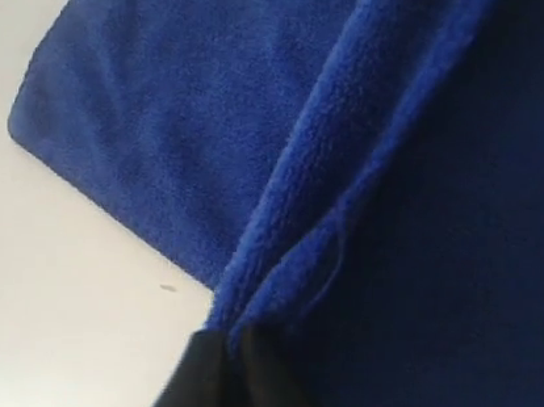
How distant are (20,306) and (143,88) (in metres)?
0.10

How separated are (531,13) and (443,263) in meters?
0.06

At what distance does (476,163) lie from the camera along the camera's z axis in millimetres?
146

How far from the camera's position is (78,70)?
24.1 centimetres

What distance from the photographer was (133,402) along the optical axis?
0.717 ft

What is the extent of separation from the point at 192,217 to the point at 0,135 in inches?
3.94

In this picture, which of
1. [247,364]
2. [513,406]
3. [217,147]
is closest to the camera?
[247,364]

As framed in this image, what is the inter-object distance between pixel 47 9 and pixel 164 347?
0.470 ft

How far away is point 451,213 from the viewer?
5.74 inches

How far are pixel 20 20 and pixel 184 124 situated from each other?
0.10 metres

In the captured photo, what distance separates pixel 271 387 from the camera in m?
0.09

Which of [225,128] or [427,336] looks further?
[225,128]

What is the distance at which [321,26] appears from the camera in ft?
0.67

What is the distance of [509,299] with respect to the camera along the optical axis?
145mm

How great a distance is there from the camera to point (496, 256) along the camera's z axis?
0.476 feet

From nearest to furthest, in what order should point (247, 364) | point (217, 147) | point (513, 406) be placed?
point (247, 364) → point (513, 406) → point (217, 147)

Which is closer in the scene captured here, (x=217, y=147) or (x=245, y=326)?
(x=245, y=326)

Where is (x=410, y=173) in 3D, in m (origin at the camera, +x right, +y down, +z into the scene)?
(0.030, -0.007, 0.146)

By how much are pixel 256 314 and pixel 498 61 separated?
77mm

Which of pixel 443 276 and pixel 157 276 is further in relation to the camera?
pixel 157 276

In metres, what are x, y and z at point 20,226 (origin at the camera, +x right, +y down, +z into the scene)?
(-0.098, 0.009, 0.246)

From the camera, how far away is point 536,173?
145 millimetres

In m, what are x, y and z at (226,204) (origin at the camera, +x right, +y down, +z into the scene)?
(-0.014, 0.000, 0.204)
